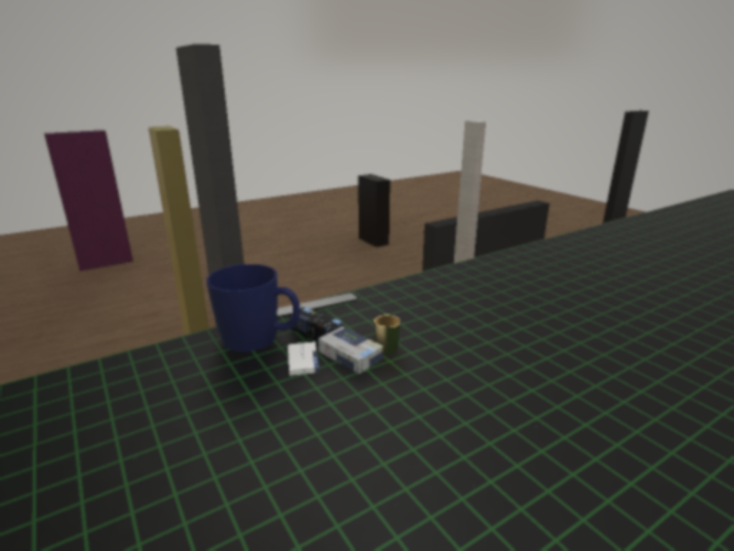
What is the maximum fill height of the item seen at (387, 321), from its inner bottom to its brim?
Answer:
Around 0.034m.
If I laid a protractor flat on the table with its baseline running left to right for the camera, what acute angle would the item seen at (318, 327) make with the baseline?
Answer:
Around 37°.
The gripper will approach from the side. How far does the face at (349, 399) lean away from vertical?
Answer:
Around 90°.
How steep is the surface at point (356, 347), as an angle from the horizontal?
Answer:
Around 1°.
